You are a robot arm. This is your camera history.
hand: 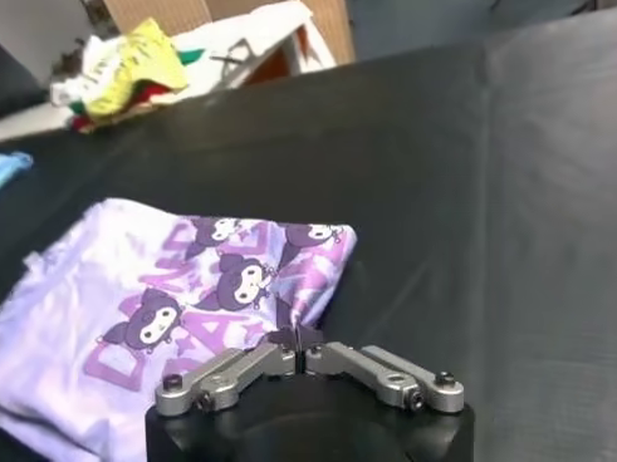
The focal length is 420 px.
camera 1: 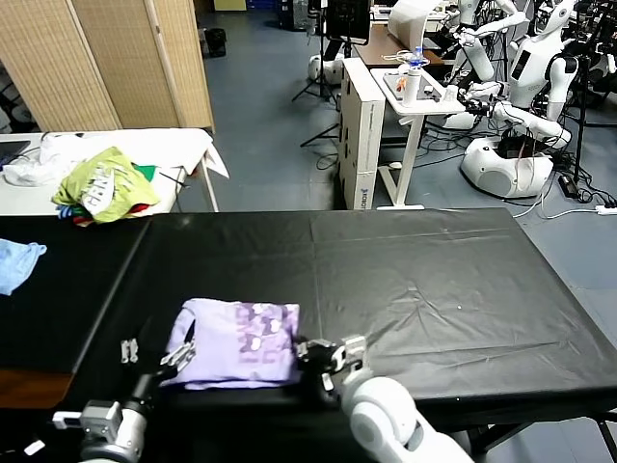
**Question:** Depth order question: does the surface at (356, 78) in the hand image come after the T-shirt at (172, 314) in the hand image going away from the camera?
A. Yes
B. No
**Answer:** A

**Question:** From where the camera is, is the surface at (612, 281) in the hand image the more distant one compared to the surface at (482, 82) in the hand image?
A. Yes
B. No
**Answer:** B

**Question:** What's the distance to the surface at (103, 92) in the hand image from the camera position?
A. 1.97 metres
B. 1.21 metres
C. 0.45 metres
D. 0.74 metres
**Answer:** D

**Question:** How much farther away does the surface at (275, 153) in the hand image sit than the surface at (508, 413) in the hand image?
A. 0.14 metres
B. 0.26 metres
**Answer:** B

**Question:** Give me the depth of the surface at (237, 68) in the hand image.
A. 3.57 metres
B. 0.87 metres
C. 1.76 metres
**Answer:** B

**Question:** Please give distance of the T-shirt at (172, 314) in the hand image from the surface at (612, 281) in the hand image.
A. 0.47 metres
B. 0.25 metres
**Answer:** B

